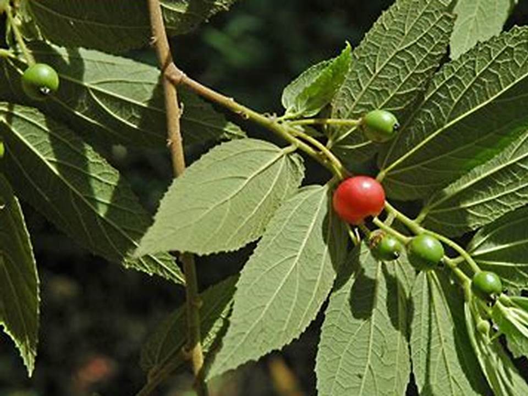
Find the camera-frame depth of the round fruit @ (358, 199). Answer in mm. ~395 mm
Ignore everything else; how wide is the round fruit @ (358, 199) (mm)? ~12 mm
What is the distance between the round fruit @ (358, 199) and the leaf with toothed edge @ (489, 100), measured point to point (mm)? ~38 mm
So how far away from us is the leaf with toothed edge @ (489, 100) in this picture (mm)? ~399 mm
